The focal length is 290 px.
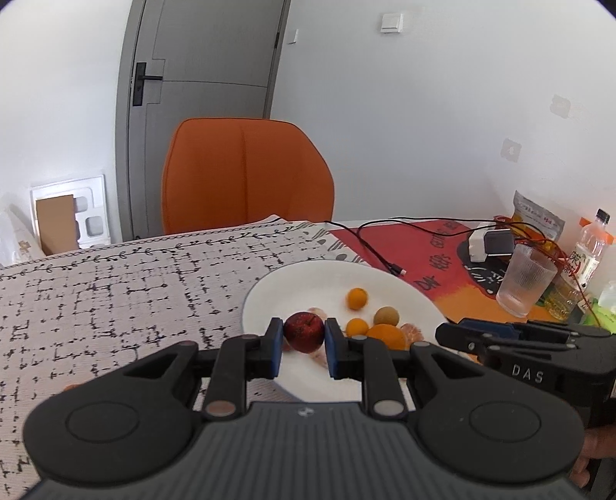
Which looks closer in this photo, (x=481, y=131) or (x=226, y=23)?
(x=481, y=131)

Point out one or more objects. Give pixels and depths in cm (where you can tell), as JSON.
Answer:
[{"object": "snack bag", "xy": [537, 223], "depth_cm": 48.5}, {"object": "red apple", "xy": [304, 332], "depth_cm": 13.4}, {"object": "bottle", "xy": [589, 250]}]

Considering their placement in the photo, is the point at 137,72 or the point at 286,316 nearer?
the point at 286,316

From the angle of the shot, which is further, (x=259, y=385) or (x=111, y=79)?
(x=111, y=79)

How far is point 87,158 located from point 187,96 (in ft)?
2.027

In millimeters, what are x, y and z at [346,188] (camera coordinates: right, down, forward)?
(170, -282, 1157)

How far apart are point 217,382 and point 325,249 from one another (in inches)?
14.28

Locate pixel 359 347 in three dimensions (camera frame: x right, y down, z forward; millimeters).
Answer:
(20, 33, 101)

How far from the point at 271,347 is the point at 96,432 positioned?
0.069 m

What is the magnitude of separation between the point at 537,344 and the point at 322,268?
239 millimetres

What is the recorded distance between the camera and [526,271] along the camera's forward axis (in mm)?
344

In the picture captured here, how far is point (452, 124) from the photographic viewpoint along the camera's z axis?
0.708m

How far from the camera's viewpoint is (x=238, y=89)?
137.4cm

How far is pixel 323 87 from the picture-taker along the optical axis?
45.03 inches

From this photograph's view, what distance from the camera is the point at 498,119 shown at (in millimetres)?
580

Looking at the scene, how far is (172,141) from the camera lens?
1.790 feet

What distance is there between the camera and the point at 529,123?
0.509 metres

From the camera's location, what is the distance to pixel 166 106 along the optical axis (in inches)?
47.40
